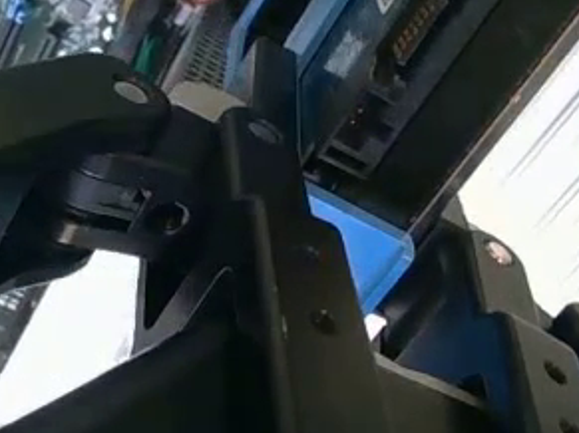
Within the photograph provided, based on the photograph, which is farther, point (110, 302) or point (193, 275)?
point (110, 302)

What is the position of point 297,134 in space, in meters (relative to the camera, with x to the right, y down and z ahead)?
(0.001, -0.013, 0.124)

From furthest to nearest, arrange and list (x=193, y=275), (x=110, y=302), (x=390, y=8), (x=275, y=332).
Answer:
(x=110, y=302) → (x=390, y=8) → (x=193, y=275) → (x=275, y=332)

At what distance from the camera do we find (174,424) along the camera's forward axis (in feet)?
0.244

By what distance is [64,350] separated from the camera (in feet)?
1.236

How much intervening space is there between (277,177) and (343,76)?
3.6cm

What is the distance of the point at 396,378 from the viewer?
90 mm

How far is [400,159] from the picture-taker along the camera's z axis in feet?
0.414

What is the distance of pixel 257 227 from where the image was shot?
91 mm

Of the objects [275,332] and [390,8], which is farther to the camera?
[390,8]

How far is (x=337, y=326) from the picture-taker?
0.270 feet

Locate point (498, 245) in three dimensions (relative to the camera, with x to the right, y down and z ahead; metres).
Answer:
(0.033, 0.005, 0.125)

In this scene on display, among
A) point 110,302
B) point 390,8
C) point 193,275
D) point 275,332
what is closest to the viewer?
point 275,332

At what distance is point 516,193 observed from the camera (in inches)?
19.93

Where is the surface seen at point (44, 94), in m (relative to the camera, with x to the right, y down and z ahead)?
(-0.030, -0.015, 0.097)

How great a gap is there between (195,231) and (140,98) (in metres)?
0.020

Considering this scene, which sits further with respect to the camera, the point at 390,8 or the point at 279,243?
the point at 390,8

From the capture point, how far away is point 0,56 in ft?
1.443

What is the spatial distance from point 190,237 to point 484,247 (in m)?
0.046

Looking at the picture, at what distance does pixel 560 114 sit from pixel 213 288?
16.64 inches

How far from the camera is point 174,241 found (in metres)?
0.109

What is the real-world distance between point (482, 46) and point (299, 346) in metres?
0.061

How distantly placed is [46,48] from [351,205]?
35.2 cm
